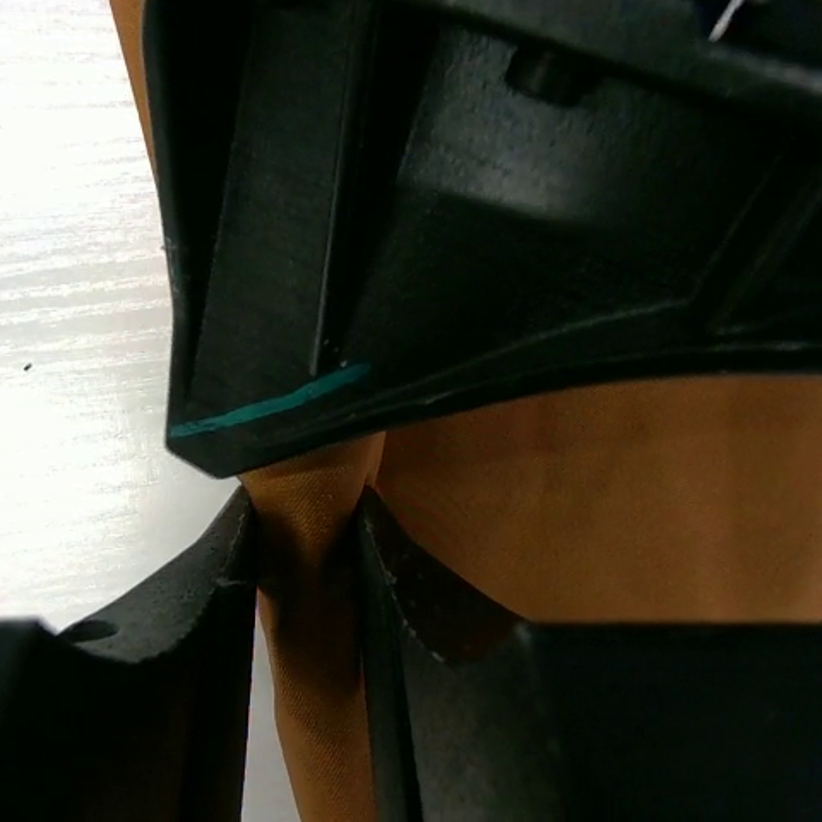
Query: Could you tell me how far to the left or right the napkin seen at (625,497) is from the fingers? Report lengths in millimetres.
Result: 80 to the right
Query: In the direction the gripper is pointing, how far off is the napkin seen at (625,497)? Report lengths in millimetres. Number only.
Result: 11
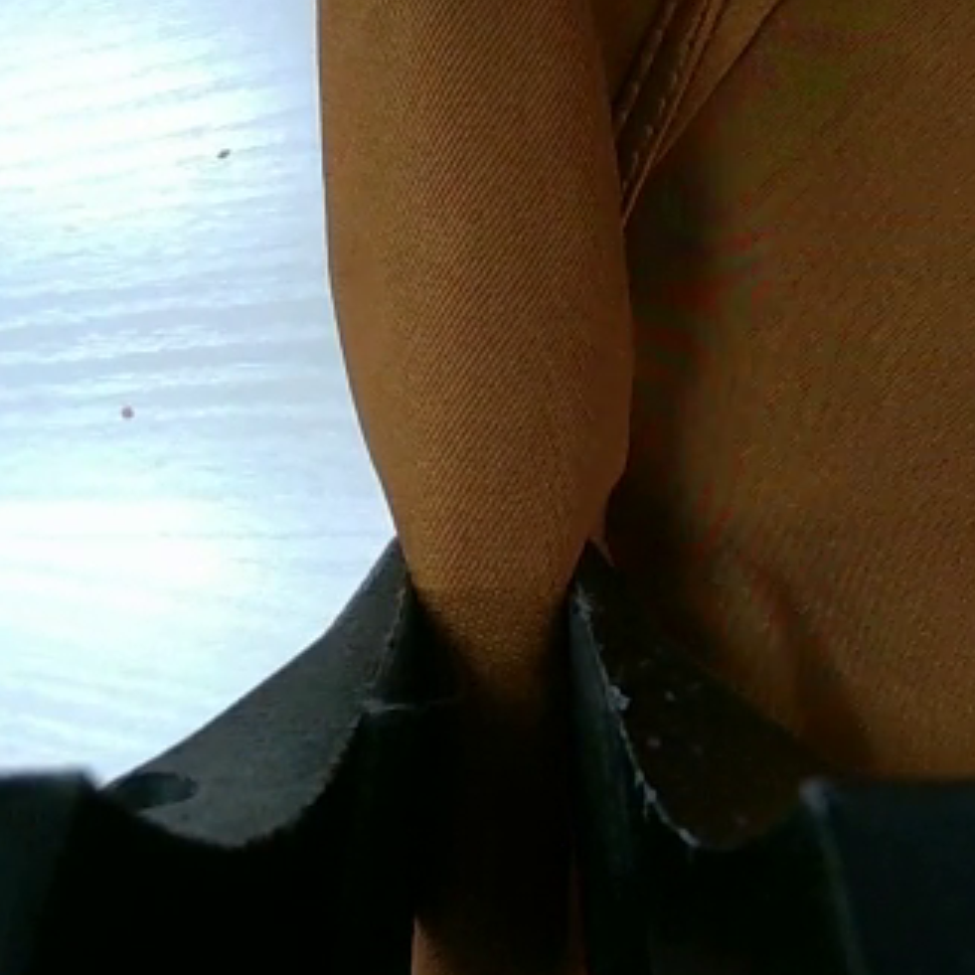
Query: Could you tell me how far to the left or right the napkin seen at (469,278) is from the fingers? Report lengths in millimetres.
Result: 2 to the left
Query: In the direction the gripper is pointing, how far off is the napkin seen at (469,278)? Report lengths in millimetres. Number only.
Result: 10
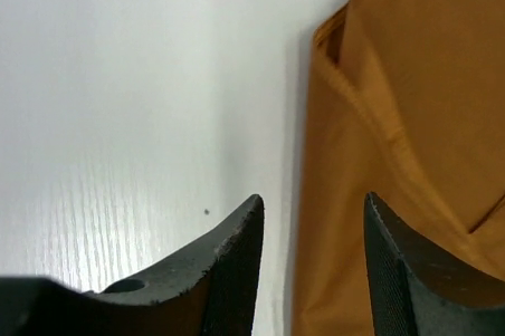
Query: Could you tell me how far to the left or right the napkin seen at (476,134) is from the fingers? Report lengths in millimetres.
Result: 105 to the right
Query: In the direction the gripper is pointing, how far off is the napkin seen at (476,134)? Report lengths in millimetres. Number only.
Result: 102
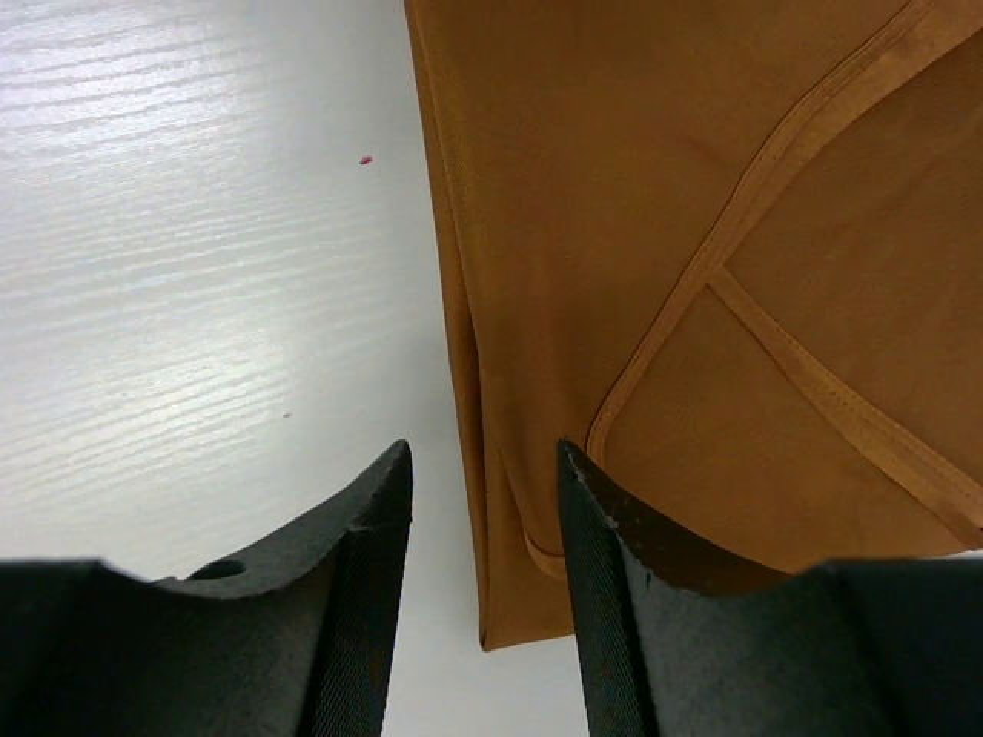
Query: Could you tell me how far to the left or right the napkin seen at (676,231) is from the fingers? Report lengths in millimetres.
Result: 66 to the right
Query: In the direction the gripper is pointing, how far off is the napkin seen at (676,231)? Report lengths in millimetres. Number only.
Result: 86
